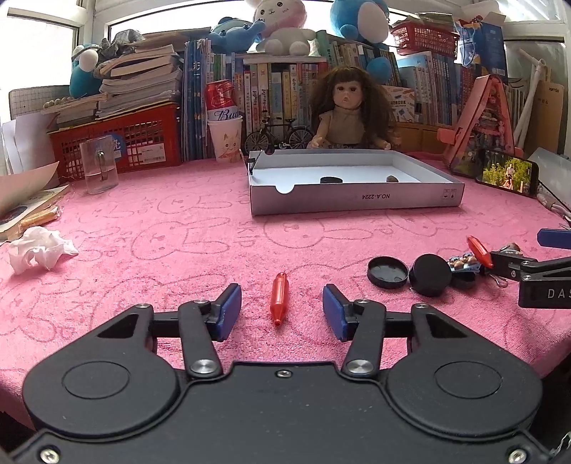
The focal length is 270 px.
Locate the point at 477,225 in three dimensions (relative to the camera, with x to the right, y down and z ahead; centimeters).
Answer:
(24.9, 0.1, 27.7)

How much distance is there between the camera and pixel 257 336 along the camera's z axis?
14.9 cm

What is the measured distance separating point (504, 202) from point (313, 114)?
450mm

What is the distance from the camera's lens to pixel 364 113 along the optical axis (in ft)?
1.748

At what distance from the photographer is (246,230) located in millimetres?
273

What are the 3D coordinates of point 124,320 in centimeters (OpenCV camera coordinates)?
(-5.8, 3.5, 8.0)

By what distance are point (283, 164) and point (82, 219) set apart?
0.367 metres

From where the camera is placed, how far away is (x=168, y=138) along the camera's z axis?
0.554m

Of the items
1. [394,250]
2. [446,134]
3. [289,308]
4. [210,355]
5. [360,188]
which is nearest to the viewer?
[210,355]

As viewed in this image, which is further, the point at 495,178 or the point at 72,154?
the point at 72,154

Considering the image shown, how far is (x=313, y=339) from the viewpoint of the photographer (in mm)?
147

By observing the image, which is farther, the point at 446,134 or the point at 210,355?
the point at 446,134

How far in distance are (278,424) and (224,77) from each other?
2.176ft

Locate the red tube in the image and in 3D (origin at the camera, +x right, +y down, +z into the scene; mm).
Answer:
[278,298], at (-3, 46, 165)

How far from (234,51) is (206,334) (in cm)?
69.0

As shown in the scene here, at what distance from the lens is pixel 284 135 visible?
632 millimetres

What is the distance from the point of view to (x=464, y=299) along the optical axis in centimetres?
16.6

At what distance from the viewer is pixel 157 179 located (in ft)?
1.554
